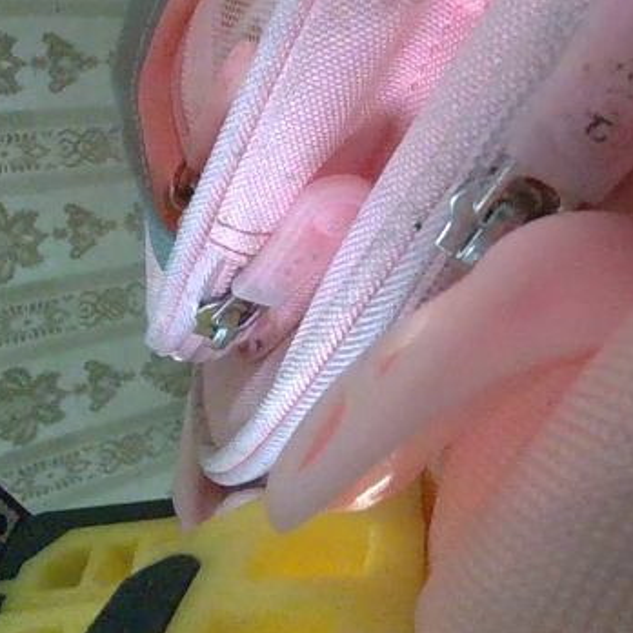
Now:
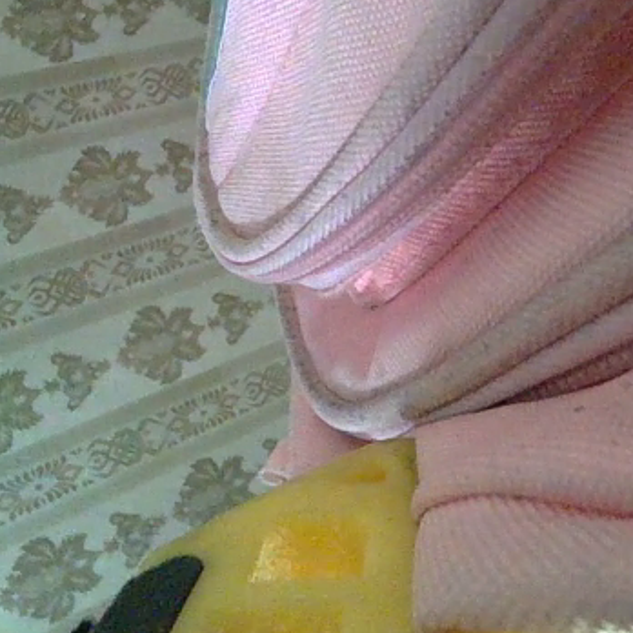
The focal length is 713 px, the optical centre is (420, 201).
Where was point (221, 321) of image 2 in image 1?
[67, 232]
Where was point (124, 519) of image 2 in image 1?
out of view
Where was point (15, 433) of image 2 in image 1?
out of view
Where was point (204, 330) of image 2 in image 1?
[47, 238]
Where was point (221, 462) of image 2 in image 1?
[35, 375]
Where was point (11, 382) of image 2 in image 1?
out of view
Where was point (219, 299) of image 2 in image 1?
[70, 210]
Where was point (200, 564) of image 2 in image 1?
on the gripper
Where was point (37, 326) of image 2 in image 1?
out of view
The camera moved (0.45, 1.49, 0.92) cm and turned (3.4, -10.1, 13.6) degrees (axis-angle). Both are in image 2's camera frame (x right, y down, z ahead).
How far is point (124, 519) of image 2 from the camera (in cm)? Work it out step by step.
In image 1: out of view, so can't triangulate
Depth ≈ 57.9 cm
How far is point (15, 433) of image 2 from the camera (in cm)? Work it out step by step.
In image 1: out of view, so can't triangulate
Depth ≈ 54.6 cm
